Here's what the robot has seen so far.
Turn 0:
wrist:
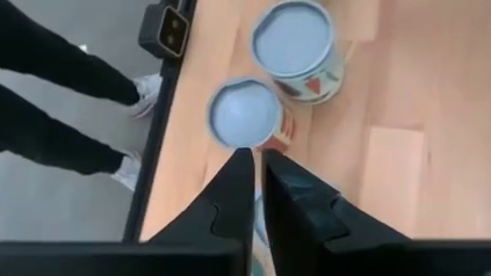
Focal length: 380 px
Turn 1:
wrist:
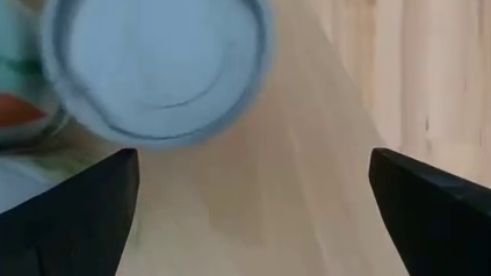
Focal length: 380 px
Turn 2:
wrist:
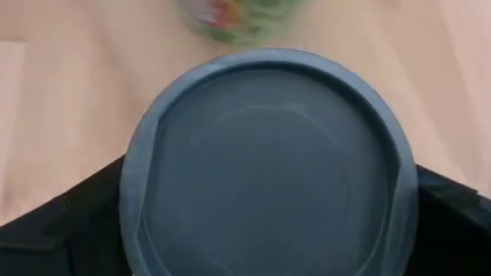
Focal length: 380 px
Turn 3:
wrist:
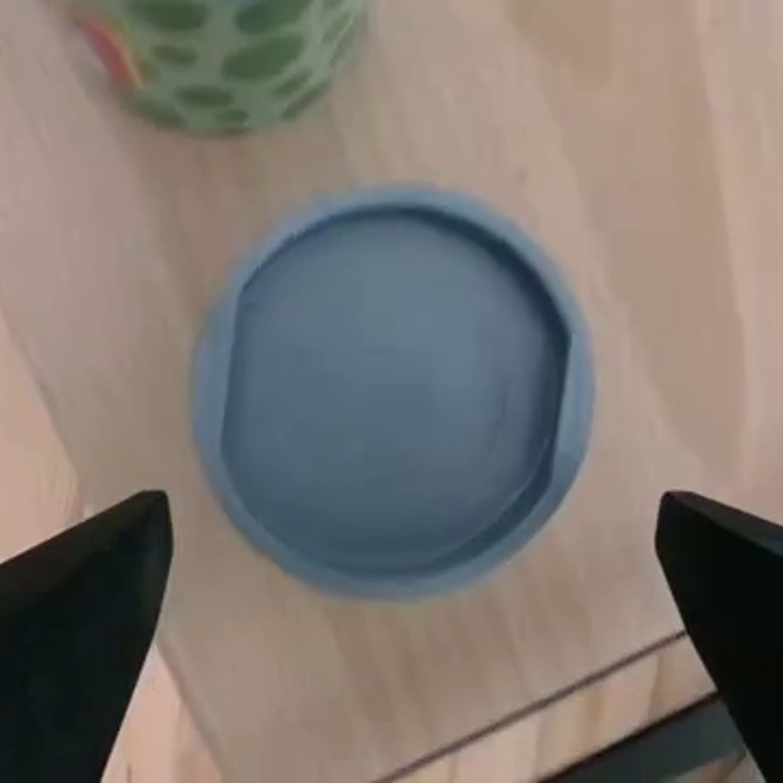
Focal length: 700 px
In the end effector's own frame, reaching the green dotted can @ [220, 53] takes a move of 0.031 m to the left, 0.067 m up and 0.019 m forward.
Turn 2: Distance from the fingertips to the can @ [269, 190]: 0.025 m.
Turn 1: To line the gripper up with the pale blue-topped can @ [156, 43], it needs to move 0.030 m to the left.
